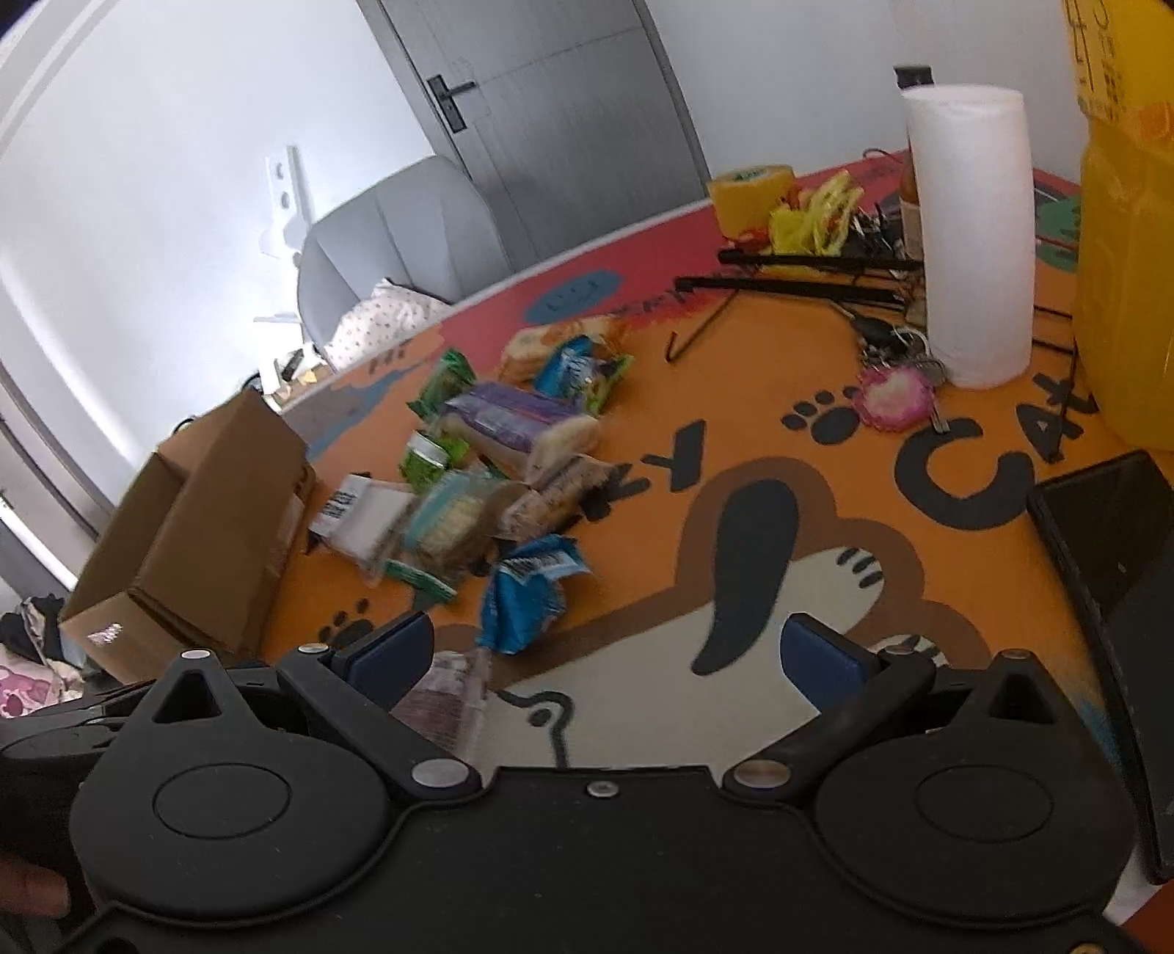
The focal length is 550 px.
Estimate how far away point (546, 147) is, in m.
1.663
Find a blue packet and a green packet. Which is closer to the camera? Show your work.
Blue packet: pixel (523, 601), depth ≈ 21.6 cm
Green packet: pixel (450, 379), depth ≈ 37.9 cm
Comparison: 21.6 < 37.9
Answer: blue packet
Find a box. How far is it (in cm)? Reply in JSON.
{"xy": [185, 568], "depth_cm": 24.8}
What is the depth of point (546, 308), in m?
0.475
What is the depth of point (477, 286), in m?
1.032
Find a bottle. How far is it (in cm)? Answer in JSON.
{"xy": [910, 78], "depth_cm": 22.6}
